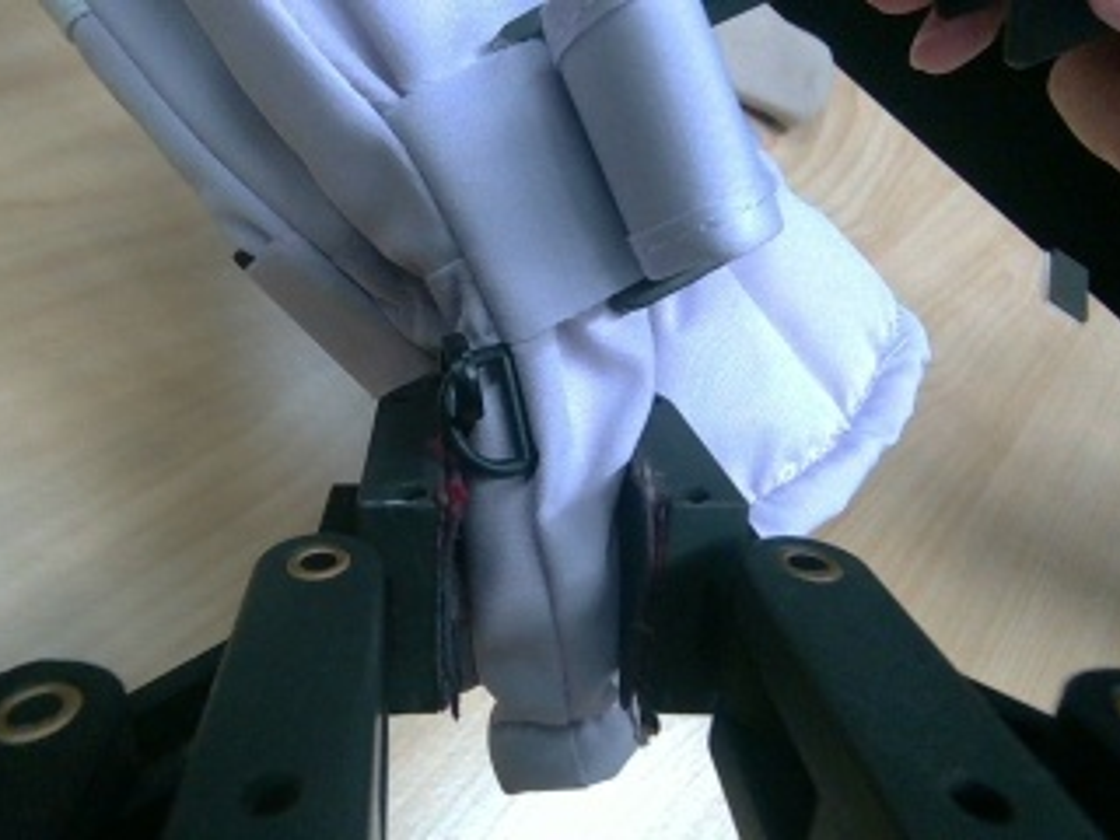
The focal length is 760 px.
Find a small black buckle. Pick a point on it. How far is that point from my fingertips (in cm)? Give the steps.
Where the fingertips would meet: pixel (513, 471), depth ≈ 11.4 cm
Small black buckle: pixel (467, 362), depth ≈ 8.4 cm
Forward = object depth - fingertip depth = 8.4 - 11.4 = -3.0 cm
Right of the fingertips ≈ -0.8 cm
Down from the fingertips ≈ -1.4 cm
Distance = √(forward² + right² + down²) = √((-3.0)² + (-0.8)² + (-1.4)²) = 3.4 cm
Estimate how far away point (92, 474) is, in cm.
19.1
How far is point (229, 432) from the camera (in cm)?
20.8
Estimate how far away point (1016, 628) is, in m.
0.261
